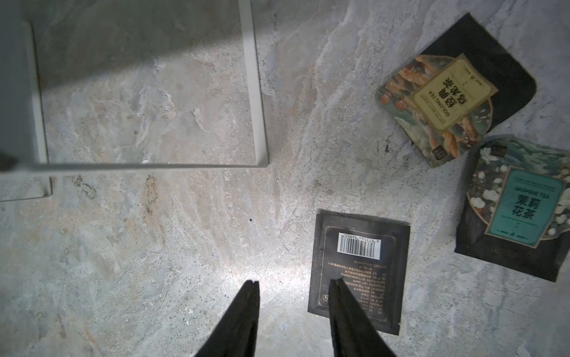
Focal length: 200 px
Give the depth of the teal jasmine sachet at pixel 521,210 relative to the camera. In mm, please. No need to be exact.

149 millimeters.

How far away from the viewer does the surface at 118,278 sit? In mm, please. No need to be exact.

226 millimeters.

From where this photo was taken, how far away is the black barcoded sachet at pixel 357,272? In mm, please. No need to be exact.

179 millimeters.

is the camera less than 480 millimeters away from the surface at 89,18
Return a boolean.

True

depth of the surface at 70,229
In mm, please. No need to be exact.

235 millimeters.

